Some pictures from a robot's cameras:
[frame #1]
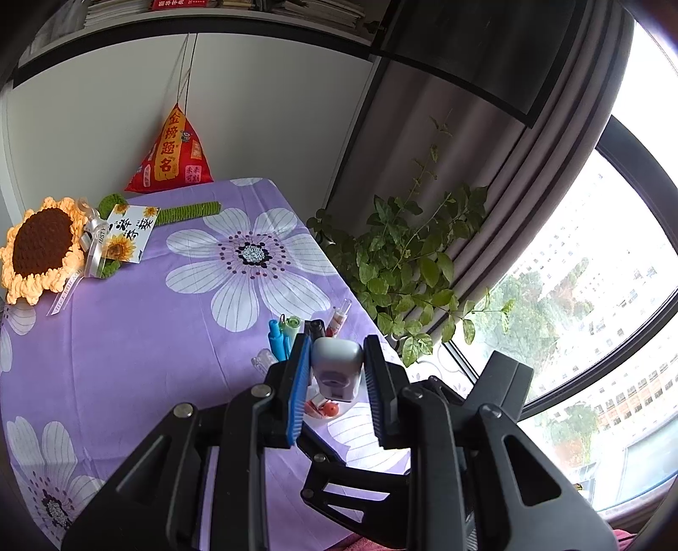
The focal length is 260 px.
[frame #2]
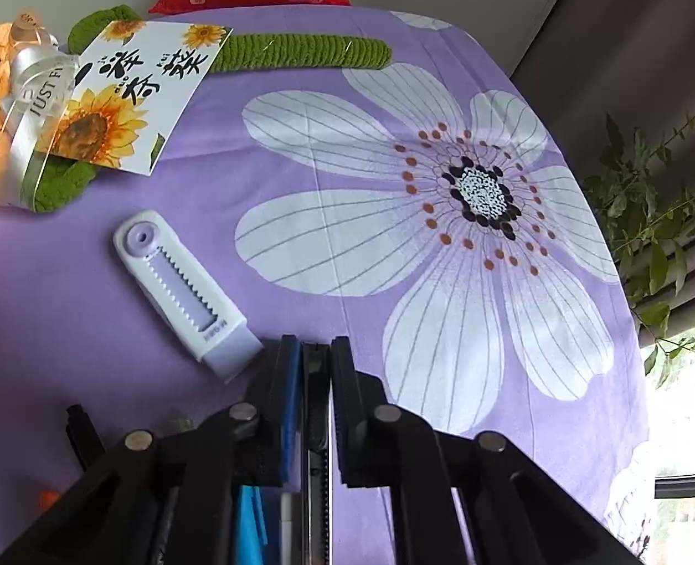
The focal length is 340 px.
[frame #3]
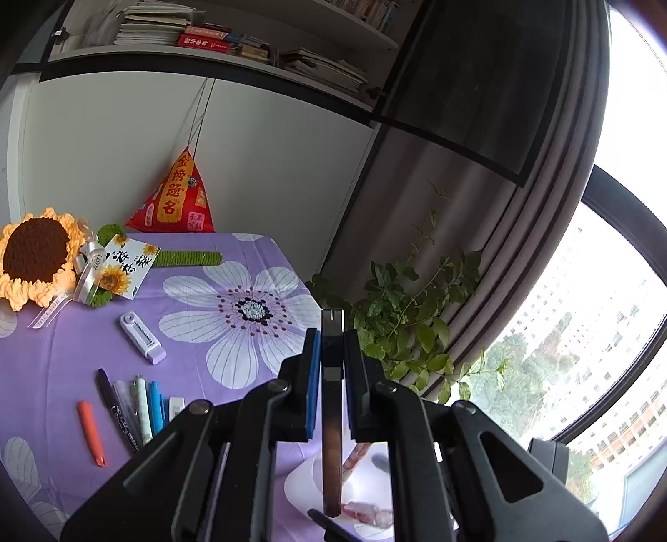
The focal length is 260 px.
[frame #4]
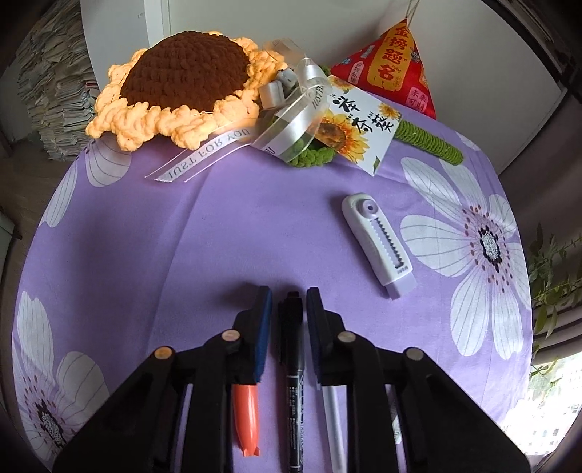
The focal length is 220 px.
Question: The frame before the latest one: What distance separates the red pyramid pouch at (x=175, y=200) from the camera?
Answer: about 0.425 m

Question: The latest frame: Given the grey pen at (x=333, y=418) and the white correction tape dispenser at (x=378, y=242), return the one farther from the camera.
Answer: the white correction tape dispenser

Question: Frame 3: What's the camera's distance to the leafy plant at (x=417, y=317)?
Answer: about 0.623 m

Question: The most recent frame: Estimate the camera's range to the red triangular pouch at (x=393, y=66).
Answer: about 0.251 m

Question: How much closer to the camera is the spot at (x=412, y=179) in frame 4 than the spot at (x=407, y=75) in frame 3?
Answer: 0.440 m

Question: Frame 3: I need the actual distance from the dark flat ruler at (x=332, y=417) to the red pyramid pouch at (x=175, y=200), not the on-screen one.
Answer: about 0.496 m

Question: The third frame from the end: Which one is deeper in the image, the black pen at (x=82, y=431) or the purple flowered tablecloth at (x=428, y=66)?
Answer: the purple flowered tablecloth

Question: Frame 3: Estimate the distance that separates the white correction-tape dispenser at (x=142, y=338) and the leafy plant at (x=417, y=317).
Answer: about 0.588 m

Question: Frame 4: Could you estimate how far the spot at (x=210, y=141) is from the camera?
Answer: about 0.143 m

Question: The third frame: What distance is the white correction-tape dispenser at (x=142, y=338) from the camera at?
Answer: about 0.213 m

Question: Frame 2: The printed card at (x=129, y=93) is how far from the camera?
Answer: about 0.120 m

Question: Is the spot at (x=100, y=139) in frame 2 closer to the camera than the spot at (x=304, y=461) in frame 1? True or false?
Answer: true

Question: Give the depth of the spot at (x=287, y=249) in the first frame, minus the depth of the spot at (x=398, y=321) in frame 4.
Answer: 0.263 m

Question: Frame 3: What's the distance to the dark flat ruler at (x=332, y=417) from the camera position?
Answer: about 0.109 m

